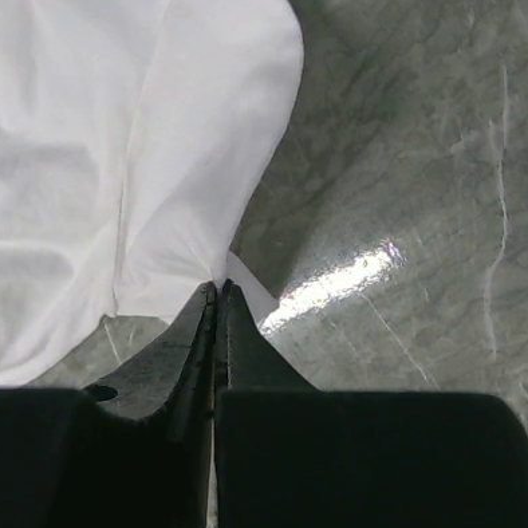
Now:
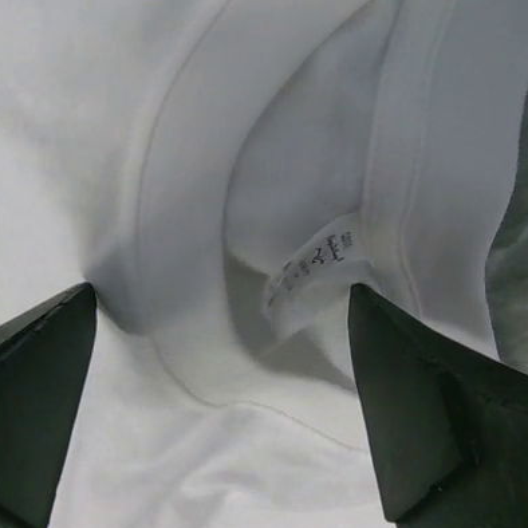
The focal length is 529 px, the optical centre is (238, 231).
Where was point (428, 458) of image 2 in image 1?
on the gripper
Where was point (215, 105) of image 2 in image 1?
out of view
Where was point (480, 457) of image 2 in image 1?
on the gripper
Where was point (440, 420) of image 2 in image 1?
on the gripper
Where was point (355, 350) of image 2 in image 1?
on the gripper
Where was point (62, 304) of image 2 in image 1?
on the gripper
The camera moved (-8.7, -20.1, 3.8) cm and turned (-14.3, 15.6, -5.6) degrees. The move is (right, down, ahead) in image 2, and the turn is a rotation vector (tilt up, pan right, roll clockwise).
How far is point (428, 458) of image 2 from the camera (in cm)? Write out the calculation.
In image 1: it moves with the camera, so can't triangulate
Depth by eye ≈ 8.7 cm
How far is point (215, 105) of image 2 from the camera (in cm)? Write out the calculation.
In image 1: out of view, so can't triangulate
Depth by eye ≈ 12.3 cm
